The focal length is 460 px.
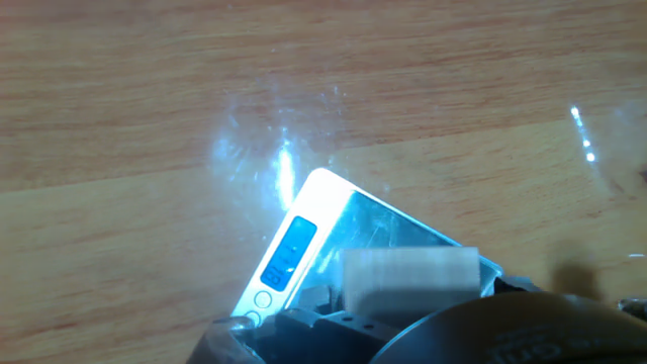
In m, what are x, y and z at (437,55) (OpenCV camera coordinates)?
(0.067, -0.082, 0.288)

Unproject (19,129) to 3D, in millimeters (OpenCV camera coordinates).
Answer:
(-191, -34, 282)

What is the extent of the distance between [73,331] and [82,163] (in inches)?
3.92

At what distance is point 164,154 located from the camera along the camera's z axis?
280 millimetres

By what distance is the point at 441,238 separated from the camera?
0.858 ft

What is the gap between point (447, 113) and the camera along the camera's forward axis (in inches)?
11.18

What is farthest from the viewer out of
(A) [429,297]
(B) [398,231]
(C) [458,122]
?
(C) [458,122]

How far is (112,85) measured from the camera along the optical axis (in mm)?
285

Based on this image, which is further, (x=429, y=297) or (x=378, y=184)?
(x=378, y=184)

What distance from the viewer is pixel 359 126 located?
0.283 m

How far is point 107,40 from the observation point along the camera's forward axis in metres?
0.288

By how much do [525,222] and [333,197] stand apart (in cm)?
11.8

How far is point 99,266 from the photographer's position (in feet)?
0.898

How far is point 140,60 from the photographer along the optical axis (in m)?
0.286

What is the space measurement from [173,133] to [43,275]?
113mm

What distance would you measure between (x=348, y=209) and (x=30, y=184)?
0.193 m

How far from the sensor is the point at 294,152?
0.281 m

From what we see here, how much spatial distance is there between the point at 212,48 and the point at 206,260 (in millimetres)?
132

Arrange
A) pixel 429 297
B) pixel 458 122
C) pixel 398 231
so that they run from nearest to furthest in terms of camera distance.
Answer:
pixel 429 297, pixel 398 231, pixel 458 122

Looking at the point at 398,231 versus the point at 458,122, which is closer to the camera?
the point at 398,231

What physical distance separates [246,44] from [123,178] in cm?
11.1

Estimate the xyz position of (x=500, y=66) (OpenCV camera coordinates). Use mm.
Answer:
(107, -74, 287)
